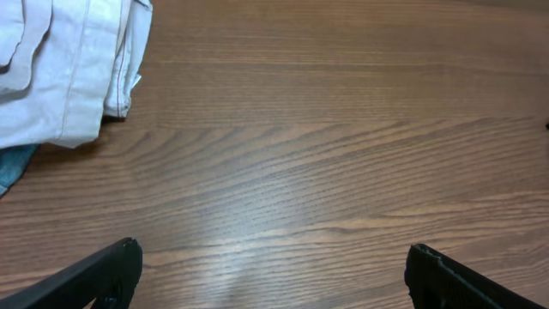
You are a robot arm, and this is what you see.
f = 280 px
Compute the distance between the fingertips and the fabric located at (15,155). (Unit: cm) Leave out the unit. Answer: 26.7
